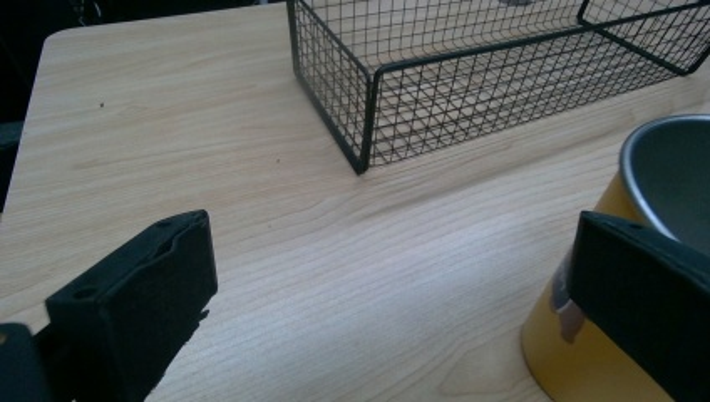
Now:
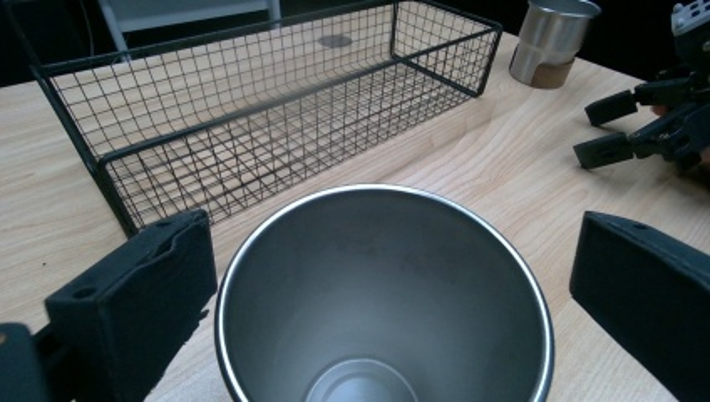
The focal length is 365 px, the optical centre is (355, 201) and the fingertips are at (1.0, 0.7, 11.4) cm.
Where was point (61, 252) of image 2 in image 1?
[290, 153]
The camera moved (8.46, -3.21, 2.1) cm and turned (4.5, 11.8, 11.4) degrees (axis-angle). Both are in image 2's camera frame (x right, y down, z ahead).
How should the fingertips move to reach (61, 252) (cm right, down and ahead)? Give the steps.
Match in image 1: (290, 153)
Lens distortion: small
Without the rotation = (290, 153) rotated by (-4.5, -11.8, -11.4) degrees = (203, 202)
Parallax in x = 203 − 61 = 142 px
Pixels from centre = 203 − 355 = -152 px
Depth = (focal length × move right − pixels from centre × move ahead) / parallax = (365 × 8.46 − (-152) × 2.1) / 142 = (3087.9 − (-319.2)) / 142 = 3407.1 / 142 = 24.0 cm
Right of the camera ≈ -19.6 cm
Down from the camera ≈ 3.4 cm
From the fingertips = (right, down, depth) − fingertips = (-19.6, 3.4, 24.0) − (1.0, 0.7, 11.4) = (-20.6, 2.7, 12.6) cm
Between the fingers? no
